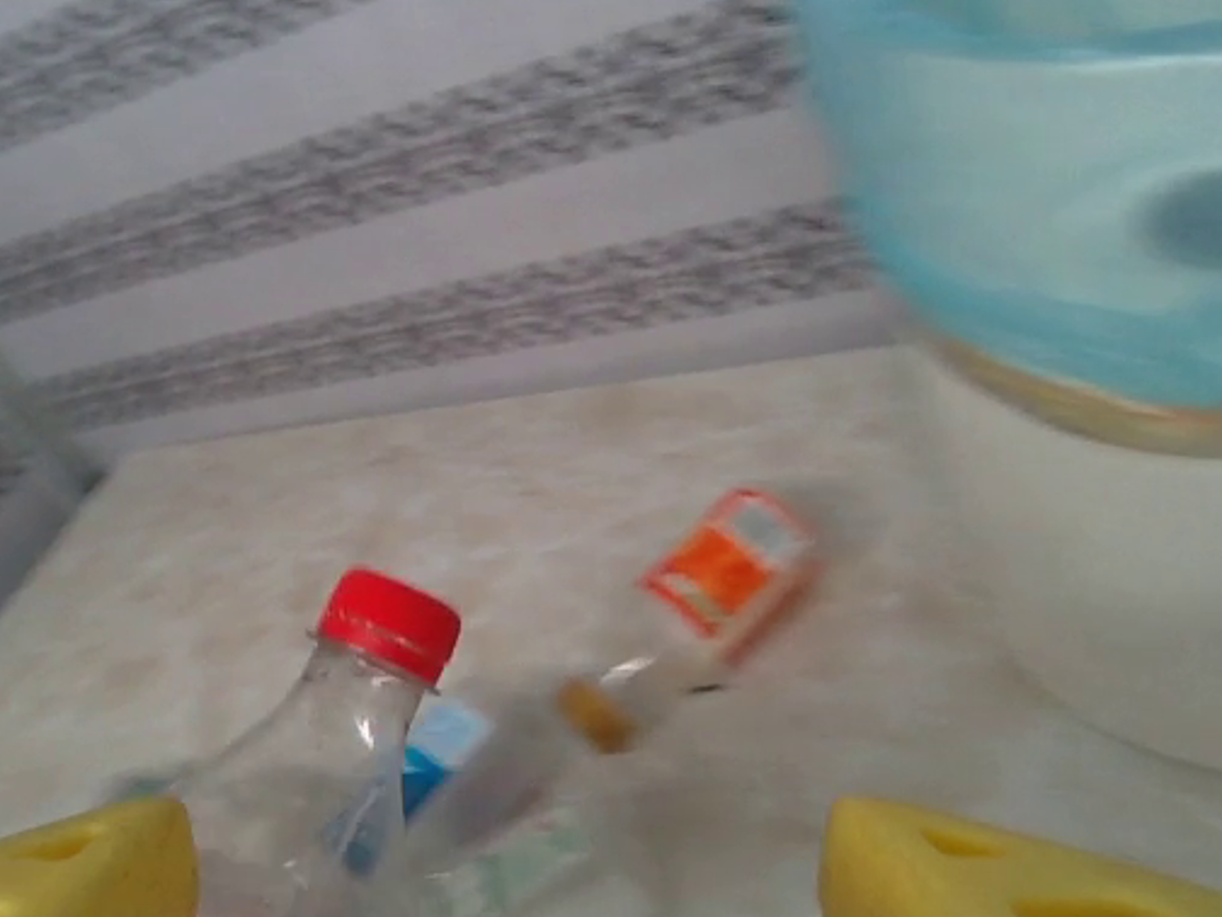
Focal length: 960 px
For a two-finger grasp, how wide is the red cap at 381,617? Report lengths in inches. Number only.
0.7
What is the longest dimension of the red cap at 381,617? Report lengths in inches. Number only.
1.1
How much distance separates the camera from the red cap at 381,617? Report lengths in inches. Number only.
8.2
